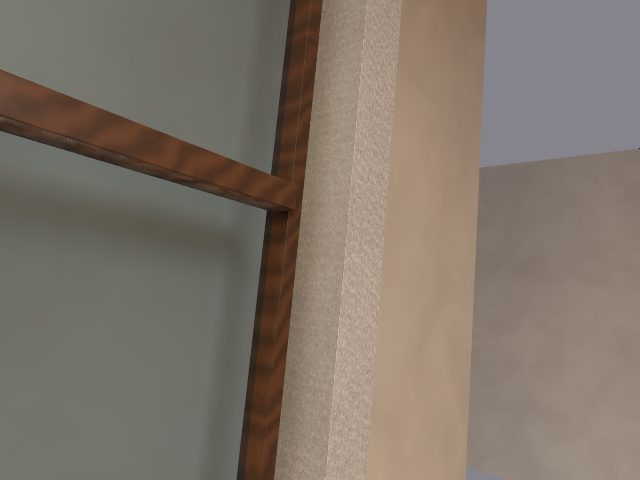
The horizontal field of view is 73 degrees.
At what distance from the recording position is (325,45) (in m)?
0.81

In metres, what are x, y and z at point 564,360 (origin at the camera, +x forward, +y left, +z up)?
(3.401, -1.940, -0.956)

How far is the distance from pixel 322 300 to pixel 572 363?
3419 mm

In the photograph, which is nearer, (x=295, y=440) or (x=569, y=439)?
(x=295, y=440)

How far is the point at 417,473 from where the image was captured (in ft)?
4.30

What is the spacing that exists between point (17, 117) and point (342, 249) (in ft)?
1.52

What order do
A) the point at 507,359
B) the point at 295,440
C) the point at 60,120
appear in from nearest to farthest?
the point at 60,120 → the point at 295,440 → the point at 507,359

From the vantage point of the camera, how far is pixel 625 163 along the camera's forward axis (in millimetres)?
3359

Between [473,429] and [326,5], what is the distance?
12.599 ft

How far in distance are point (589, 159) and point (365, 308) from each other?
3.59 metres

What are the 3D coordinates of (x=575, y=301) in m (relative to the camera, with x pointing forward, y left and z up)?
(3.420, -2.039, -0.491)

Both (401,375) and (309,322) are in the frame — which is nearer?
(309,322)

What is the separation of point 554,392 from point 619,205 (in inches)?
61.23

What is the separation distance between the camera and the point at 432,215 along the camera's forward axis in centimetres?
141.7

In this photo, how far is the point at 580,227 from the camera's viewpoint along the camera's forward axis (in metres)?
3.48

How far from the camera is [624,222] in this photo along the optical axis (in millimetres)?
3300

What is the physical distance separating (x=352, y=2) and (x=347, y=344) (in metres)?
0.61

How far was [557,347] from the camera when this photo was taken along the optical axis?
3446 millimetres

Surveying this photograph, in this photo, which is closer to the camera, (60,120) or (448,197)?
(60,120)

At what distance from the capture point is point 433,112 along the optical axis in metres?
1.43

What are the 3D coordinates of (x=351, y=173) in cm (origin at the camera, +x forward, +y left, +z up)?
(71.9, -5.3, 11.2)

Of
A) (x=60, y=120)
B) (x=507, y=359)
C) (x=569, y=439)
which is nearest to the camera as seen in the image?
(x=60, y=120)

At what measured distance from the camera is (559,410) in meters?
3.37
